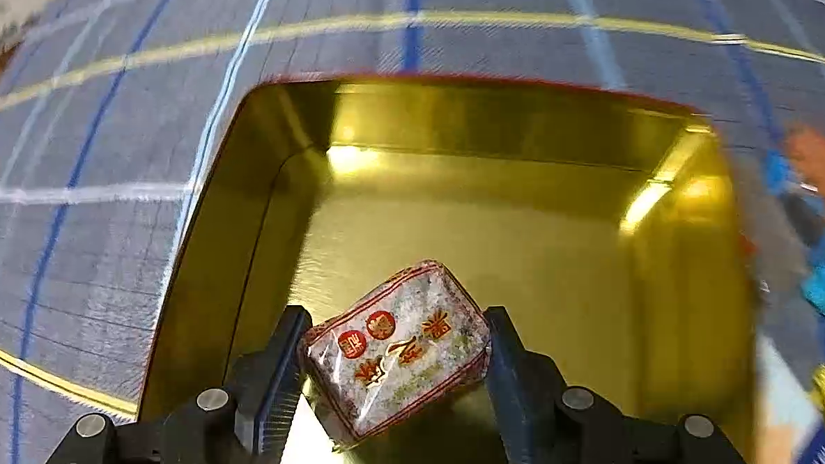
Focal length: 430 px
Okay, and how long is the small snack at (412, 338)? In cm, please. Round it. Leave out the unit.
5
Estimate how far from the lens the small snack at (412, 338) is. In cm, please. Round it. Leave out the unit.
11
